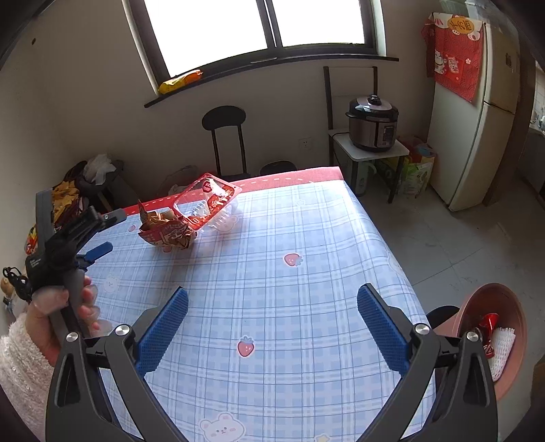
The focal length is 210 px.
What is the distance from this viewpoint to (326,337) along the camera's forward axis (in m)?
0.247

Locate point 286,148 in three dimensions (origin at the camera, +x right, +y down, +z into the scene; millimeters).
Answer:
(102, -510, 1309)

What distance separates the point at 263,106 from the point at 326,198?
3.031 ft

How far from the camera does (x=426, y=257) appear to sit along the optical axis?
38.17 inches

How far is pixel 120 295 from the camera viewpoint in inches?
13.93

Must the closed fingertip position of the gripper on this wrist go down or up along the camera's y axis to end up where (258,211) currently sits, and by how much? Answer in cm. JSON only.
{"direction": "up", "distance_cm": 6.6}

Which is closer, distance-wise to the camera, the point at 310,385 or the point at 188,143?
the point at 310,385

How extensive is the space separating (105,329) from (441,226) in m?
1.685

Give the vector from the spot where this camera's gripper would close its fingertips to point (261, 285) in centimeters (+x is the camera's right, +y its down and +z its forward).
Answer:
(-1.6, 5.7, 19.1)

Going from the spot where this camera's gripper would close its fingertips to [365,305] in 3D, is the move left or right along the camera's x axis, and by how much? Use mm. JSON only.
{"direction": "right", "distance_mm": 49}

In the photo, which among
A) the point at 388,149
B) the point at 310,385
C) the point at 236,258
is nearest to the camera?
the point at 310,385

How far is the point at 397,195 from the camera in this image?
4.273 feet

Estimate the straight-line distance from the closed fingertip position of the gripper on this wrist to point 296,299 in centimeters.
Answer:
18.3

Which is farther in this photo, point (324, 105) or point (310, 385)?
point (324, 105)

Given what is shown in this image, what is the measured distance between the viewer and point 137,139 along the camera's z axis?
1.036m

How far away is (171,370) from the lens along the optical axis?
0.804ft

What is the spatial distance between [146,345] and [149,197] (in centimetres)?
158.8

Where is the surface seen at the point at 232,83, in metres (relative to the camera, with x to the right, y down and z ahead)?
(-0.211, -0.772, 0.933)

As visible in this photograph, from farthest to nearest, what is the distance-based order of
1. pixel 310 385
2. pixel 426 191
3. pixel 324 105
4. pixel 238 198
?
pixel 426 191 > pixel 324 105 > pixel 238 198 > pixel 310 385

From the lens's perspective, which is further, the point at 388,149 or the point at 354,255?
the point at 388,149

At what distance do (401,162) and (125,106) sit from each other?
1676 millimetres

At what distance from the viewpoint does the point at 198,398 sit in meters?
0.212

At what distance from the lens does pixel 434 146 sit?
108.2 centimetres

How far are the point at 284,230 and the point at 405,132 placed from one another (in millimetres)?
1509

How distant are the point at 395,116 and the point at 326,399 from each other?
3.726ft

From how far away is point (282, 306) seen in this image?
29.1 cm

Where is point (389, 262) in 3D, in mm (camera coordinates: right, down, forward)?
(177, 54, 276)
